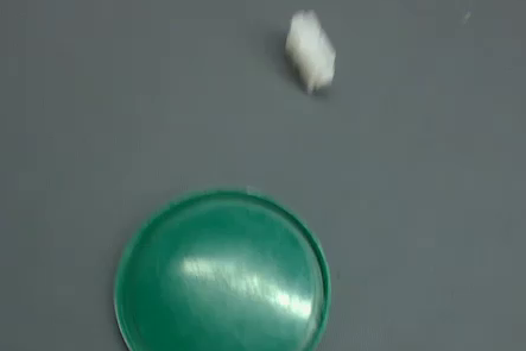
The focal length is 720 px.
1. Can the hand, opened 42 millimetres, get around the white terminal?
yes
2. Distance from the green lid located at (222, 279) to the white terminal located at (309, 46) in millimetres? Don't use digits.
one hundred ten millimetres
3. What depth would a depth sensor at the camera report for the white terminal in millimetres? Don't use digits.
three hundred twenty-two millimetres
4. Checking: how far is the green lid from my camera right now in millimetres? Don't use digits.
three hundred two millimetres
